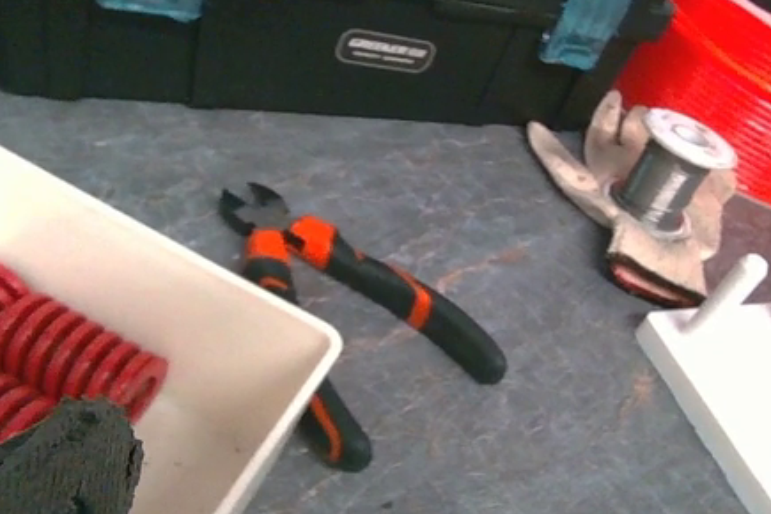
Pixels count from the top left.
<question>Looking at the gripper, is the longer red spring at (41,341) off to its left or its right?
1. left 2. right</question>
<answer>1</answer>
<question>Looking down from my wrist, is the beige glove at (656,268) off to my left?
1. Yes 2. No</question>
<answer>2</answer>
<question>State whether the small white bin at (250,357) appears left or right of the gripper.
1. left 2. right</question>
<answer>1</answer>
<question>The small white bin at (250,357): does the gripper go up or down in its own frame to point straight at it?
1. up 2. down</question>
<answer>2</answer>
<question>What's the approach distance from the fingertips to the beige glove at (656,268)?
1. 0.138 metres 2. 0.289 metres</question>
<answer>2</answer>
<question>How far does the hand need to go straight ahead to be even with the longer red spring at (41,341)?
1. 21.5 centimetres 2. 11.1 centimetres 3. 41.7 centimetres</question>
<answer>2</answer>
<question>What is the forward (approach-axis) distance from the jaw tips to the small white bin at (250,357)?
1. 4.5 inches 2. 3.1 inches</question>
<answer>1</answer>
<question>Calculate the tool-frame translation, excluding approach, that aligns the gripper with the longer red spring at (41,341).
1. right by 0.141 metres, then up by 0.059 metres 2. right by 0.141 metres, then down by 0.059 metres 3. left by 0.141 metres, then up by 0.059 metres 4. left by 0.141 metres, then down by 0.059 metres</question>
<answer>4</answer>
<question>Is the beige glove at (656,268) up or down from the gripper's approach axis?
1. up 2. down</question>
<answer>2</answer>
